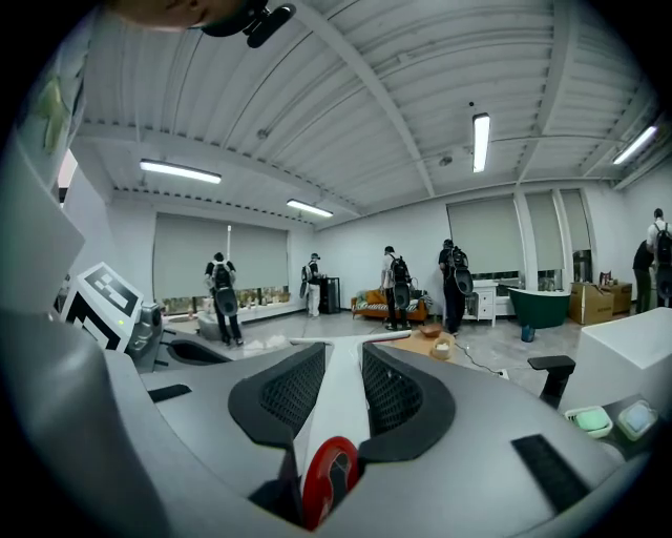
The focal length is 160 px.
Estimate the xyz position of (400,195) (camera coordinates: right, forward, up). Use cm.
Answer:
(130.7, 332.5, 164.3)

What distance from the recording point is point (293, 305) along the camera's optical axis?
448.3cm

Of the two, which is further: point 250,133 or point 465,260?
point 465,260

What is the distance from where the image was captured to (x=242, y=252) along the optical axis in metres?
3.614

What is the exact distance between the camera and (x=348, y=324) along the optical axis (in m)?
3.306

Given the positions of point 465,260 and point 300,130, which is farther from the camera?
point 465,260

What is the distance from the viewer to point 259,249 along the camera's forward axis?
13.050ft

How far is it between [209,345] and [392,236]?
4322 mm

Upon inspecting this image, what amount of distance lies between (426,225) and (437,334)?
8.627 ft

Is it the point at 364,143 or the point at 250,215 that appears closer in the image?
the point at 364,143

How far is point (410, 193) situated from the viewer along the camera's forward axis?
3.218 meters

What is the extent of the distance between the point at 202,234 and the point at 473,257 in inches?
232.93

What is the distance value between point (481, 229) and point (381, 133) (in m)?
2.640

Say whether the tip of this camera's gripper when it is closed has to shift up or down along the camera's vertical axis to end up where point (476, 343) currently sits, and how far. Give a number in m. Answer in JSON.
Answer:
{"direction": "down", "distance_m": 0.995}

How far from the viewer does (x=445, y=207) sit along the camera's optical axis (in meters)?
2.933

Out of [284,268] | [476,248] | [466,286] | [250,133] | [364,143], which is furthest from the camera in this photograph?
[284,268]

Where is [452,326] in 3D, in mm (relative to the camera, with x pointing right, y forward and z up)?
(1701, 2117, -915)

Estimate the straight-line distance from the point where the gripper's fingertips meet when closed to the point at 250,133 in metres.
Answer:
2.383

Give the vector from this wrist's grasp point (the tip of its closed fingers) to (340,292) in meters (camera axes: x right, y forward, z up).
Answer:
(-0.065, 4.361, -0.653)

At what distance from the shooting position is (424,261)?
3205 millimetres

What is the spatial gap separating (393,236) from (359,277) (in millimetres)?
1351

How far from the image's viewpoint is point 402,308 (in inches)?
97.84

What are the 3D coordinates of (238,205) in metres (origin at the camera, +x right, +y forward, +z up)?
(-2.491, 3.240, 1.491)

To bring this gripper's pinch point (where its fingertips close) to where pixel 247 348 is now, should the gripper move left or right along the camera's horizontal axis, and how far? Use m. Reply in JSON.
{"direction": "left", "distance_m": 1.512}

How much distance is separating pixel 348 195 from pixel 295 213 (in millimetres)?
1677

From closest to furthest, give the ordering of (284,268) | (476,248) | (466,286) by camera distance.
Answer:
(466,286) < (476,248) < (284,268)

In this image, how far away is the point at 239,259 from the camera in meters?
3.566
